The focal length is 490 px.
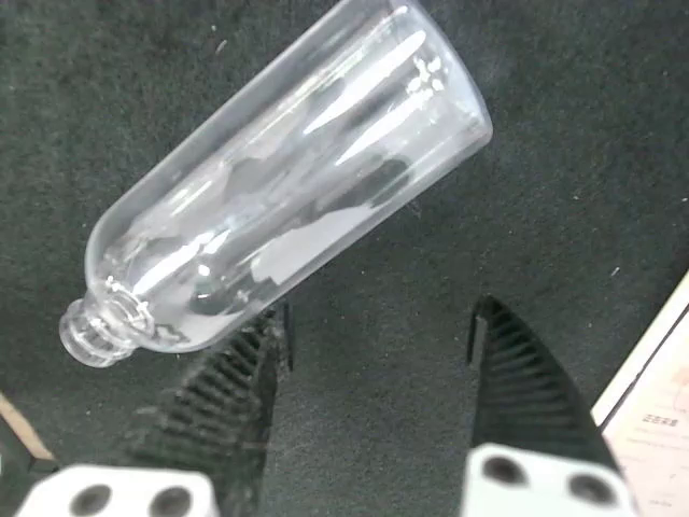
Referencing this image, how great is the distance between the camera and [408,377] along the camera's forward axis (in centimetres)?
16.5

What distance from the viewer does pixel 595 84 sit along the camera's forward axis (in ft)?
0.41

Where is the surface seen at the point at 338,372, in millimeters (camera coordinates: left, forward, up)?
(0, 163, -40)

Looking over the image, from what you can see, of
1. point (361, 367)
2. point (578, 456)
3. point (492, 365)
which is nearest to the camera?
point (578, 456)

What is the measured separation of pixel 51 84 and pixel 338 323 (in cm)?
10.1

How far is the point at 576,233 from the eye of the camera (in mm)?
144

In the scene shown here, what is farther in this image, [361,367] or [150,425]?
[361,367]

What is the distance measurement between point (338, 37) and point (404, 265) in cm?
6.6

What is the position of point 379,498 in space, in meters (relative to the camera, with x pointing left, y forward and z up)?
(-0.016, 0.191, -0.096)

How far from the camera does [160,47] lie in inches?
4.59

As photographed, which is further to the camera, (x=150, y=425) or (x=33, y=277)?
(x=33, y=277)

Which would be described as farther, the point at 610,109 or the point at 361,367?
the point at 361,367

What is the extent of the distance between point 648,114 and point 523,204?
0.04 meters

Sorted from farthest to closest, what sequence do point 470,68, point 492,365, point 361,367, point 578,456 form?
point 361,367
point 470,68
point 492,365
point 578,456

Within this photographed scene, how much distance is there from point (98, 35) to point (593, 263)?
14.8cm

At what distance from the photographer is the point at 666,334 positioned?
0.16m

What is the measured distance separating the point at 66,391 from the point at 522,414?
14.1cm

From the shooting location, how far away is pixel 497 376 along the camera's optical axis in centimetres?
9.9

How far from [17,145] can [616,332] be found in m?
0.18

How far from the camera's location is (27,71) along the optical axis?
0.12 m

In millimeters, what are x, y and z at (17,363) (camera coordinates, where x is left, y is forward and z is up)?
(101, 154, -35)

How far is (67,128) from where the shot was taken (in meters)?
0.12

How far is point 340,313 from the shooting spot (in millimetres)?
153
